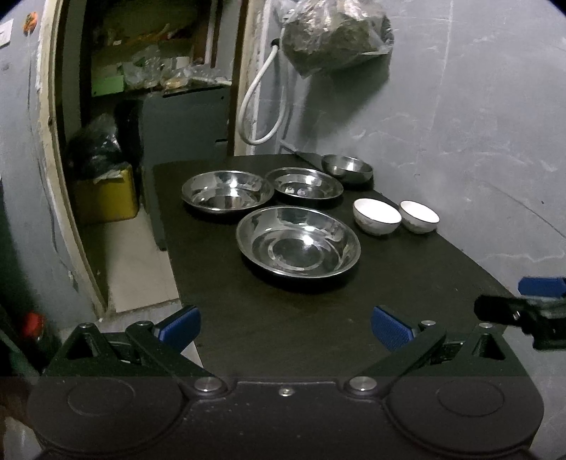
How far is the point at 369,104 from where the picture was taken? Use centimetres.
56.8 cm

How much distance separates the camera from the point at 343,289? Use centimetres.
32.2 cm

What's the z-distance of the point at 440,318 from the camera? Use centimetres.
29.4 cm

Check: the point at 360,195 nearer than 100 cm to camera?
yes

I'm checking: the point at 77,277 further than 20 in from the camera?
yes

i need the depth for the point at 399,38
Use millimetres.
425 mm

